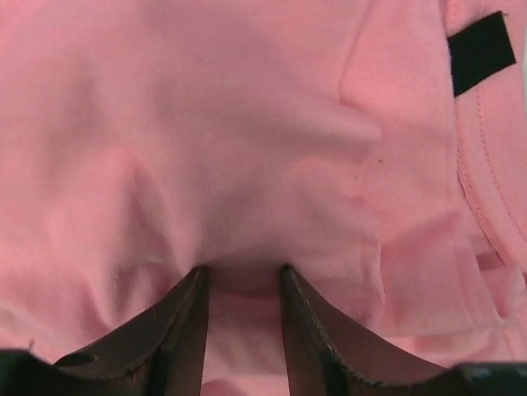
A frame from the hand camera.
For grasp planning: is the width of the black label less than 3.6 centimetres? Return JSON.
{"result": true}
Find the pink cloth at (216,141) in the image. Is the black label to the right or left of it? Return JSON.
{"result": "right"}
For moving the pink cloth at (216,141) to the black label, state the direction in the image: up or down. Return JSON.
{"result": "up"}
